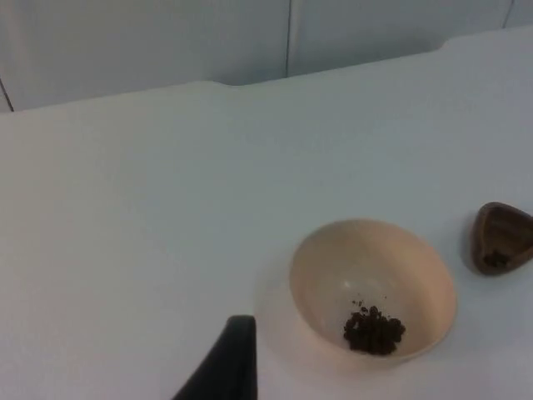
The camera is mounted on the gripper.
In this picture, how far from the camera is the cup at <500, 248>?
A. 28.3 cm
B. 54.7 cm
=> B. 54.7 cm
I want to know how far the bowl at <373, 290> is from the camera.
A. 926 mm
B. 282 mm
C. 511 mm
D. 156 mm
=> C. 511 mm
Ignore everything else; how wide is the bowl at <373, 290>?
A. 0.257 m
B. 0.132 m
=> B. 0.132 m
